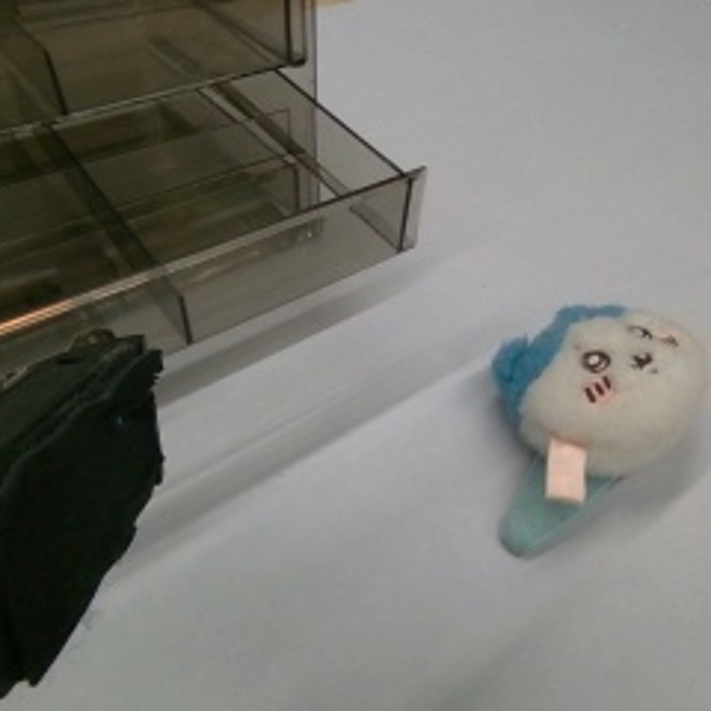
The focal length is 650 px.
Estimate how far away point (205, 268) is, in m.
0.157
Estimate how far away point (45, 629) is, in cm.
6.6
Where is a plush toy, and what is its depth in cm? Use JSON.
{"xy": [602, 380], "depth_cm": 18.1}
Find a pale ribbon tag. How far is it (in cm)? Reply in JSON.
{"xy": [567, 454], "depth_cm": 17.4}
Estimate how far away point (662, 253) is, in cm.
27.7
